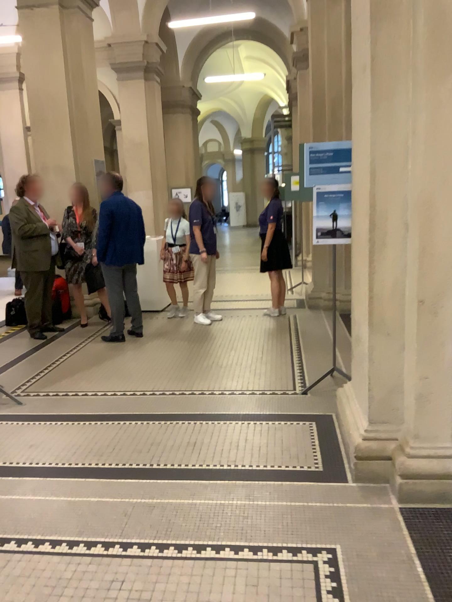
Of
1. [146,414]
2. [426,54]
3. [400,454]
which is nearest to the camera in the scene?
[426,54]

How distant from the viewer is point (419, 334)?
230 centimetres

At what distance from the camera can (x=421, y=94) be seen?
2125 millimetres

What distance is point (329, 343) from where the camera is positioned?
191 inches

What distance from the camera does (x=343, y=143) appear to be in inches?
132

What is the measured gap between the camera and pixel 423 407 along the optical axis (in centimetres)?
235

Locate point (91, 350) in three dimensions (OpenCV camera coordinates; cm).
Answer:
(-131, 55, 495)

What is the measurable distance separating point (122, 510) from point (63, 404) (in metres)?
1.54

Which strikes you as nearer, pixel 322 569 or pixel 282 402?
pixel 322 569

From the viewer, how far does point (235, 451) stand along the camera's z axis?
292cm

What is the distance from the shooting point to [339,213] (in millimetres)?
3617

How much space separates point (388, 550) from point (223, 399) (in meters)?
1.78

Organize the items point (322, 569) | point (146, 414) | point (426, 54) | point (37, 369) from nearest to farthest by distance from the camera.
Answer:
point (322, 569) < point (426, 54) < point (146, 414) < point (37, 369)

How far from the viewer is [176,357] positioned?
466cm

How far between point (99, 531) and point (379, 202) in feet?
6.45

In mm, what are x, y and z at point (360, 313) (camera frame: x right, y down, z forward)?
(689, 94, 2562)

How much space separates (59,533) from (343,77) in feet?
9.39

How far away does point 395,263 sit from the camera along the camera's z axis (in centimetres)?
236

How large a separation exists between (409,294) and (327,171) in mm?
1519

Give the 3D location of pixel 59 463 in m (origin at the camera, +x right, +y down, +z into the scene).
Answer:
(-0.94, 0.96, 2.86)

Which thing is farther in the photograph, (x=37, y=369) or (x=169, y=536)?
(x=37, y=369)

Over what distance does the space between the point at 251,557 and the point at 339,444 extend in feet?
3.26
